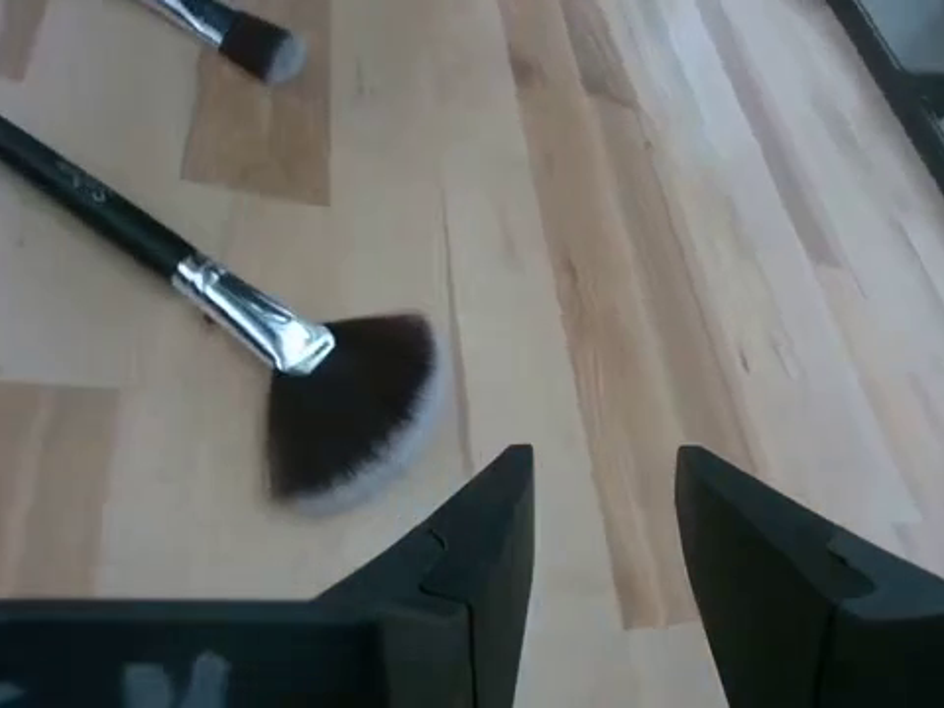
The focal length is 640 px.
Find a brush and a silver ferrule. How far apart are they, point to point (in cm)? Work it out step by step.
Brush: pixel (356, 386), depth ≈ 19.0 cm
Silver ferrule: pixel (292, 343), depth ≈ 17.9 cm
Gap across the image ≈ 2.0 cm
Depth gap = 19.0 − 17.9 = 1.1 cm
Total distance = √(gap across the image² + depth gap²) = √(2.0² + 1.1²) = 2.3 cm
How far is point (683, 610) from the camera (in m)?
0.208
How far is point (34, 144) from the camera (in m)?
0.171
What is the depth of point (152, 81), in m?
0.210
